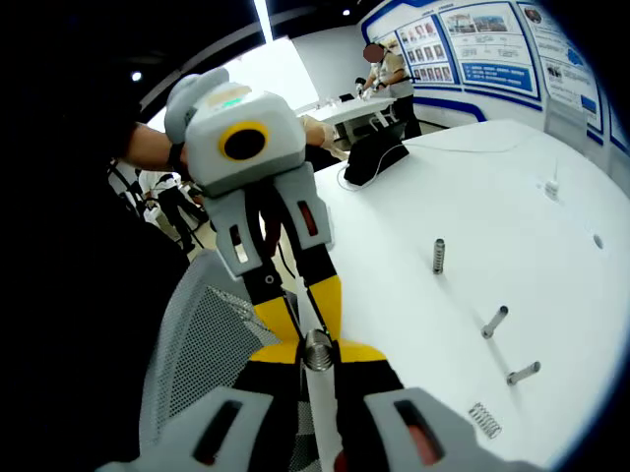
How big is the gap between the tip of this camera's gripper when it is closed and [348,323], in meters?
0.15

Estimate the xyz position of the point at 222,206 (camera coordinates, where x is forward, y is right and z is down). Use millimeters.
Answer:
(132, -67, -26)

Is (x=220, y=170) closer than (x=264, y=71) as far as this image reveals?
Yes

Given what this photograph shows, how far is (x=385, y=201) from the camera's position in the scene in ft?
1.40

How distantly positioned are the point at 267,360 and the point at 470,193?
1.492 feet

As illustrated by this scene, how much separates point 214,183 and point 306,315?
0.775 feet

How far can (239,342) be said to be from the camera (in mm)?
237

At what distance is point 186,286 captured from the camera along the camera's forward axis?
21.1 cm

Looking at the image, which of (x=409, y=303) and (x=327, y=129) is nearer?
(x=409, y=303)

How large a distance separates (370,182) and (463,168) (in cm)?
25.4

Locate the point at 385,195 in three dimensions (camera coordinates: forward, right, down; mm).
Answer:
(441, 150, -109)

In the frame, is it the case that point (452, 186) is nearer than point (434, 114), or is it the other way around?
point (452, 186)

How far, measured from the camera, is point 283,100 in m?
0.09

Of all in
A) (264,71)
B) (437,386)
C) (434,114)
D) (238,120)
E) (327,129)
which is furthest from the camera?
(264,71)

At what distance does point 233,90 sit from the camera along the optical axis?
3.32 inches

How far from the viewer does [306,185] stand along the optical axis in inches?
5.54

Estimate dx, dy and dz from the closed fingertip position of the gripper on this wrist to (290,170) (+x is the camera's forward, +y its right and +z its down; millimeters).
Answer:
(15, -24, -114)

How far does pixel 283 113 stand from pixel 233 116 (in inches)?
1.05

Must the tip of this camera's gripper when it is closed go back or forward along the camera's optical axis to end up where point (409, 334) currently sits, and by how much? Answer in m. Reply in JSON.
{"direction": "forward", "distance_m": 0.090}

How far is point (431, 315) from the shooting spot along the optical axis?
0.22 meters

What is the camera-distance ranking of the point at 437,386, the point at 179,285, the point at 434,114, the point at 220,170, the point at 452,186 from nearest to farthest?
the point at 220,170
the point at 437,386
the point at 179,285
the point at 452,186
the point at 434,114

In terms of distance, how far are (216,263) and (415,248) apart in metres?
0.30

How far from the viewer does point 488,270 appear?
0.721 feet

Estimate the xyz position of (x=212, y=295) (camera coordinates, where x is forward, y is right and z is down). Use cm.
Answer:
(24.0, -13.9, 6.8)

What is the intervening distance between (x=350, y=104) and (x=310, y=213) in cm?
255.9

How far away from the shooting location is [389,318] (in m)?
0.24

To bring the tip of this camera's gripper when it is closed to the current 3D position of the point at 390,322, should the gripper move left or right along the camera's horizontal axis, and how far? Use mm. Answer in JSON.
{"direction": "right", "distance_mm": 86}
